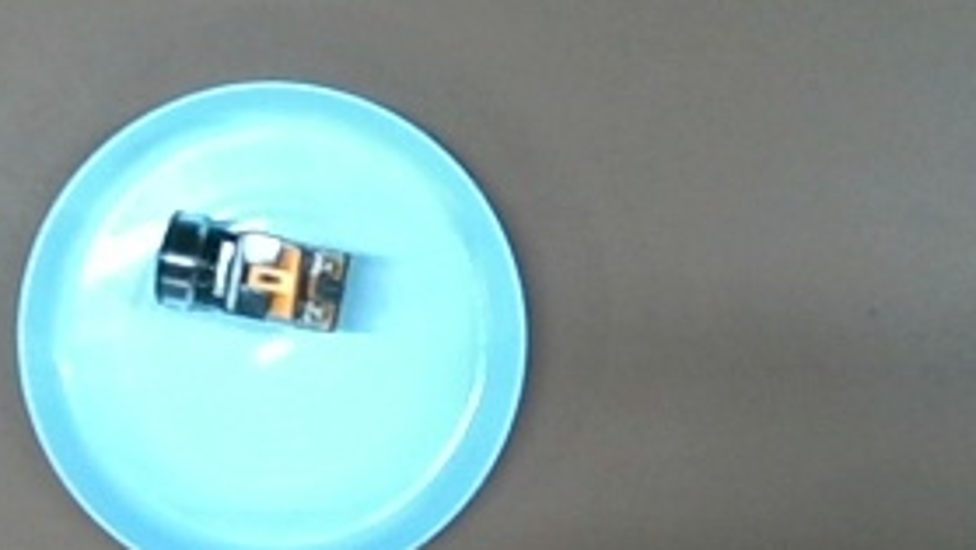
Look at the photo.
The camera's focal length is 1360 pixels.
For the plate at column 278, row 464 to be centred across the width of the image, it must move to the right.
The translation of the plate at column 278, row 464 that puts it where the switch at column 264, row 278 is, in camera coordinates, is 0.4 cm left, 6.6 cm up and 3.7 cm back.
